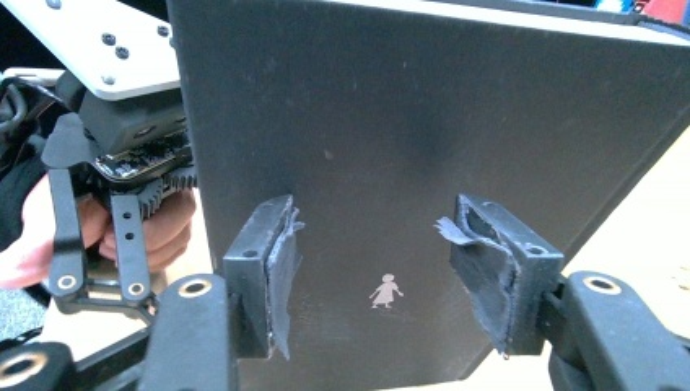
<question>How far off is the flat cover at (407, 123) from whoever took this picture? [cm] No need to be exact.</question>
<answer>~10 centimetres.</answer>
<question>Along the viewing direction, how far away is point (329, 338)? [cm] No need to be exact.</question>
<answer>~17 centimetres.</answer>
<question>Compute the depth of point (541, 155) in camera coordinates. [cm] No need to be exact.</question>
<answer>~11 centimetres.</answer>
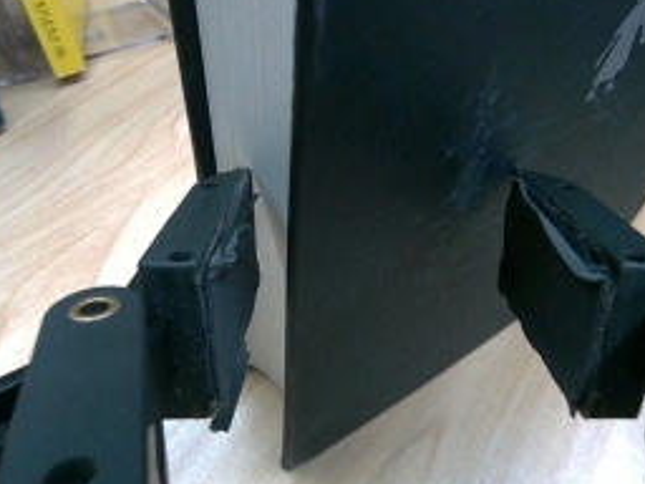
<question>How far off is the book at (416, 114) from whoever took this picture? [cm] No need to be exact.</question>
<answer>~9 centimetres.</answer>
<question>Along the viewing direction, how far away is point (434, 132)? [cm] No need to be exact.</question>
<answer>~9 centimetres.</answer>
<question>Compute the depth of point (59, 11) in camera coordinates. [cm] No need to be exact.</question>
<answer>~24 centimetres.</answer>
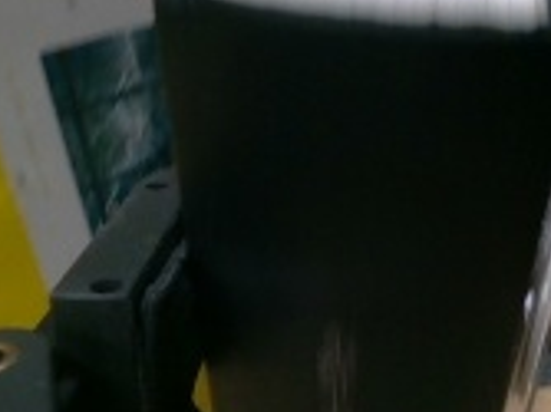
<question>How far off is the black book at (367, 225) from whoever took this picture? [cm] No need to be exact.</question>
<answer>~7 centimetres.</answer>
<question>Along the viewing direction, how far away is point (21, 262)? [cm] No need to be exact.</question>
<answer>~21 centimetres.</answer>
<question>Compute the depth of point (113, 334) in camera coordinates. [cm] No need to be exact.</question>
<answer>~7 centimetres.</answer>
